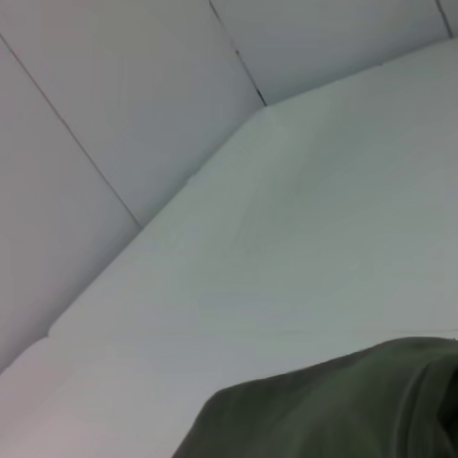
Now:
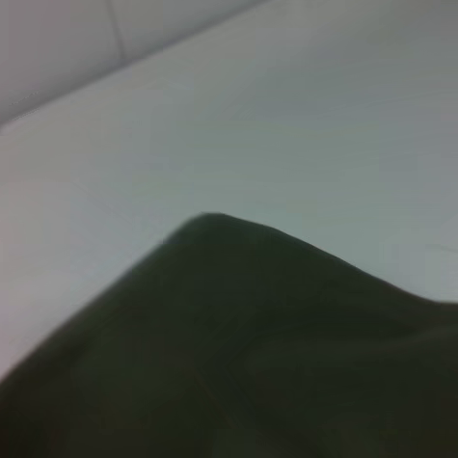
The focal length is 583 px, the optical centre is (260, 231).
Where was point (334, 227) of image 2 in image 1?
[370, 337]
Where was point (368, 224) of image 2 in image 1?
[401, 324]
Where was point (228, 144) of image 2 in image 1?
[251, 279]
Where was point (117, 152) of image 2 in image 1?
[156, 321]
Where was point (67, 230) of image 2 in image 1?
[133, 419]
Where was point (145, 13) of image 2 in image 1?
[144, 178]
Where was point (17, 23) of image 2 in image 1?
[38, 232]
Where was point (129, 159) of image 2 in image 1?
[169, 324]
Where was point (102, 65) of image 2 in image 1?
[122, 236]
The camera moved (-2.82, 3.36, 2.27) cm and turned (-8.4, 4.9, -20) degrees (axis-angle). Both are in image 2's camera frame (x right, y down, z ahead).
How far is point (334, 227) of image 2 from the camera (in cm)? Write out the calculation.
In image 1: (370, 337)
Lens distortion: small
Without the rotation = (370, 337) rotated by (8.4, -4.9, 20) degrees = (291, 273)
Parallax in y = 273 - 227 = 46 px
Pixels from centre = 273 - 231 = 42 px
Depth = (focal length * move down - pixels from centre * move ahead) / parallax = (583 * 3.36 - 42 * 2.27) / 46 = (1958.88 - 95.34) / 46 = 1863.54 / 46 = 40.5 cm
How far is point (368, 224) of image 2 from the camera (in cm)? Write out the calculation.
In image 1: (401, 324)
Lens distortion: small
Without the rotation = (401, 324) rotated by (8.4, -4.9, 20) degrees = (324, 271)
Parallax in y = 271 - 224 = 47 px
Pixels from centre = 271 - 231 = 40 px
Depth = (focal length * move down - pixels from centre * move ahead) / parallax = (583 * 3.36 - 40 * 2.27) / 47 = (1958.88 - 90.8) / 47 = 1868.08 / 47 = 39.7 cm
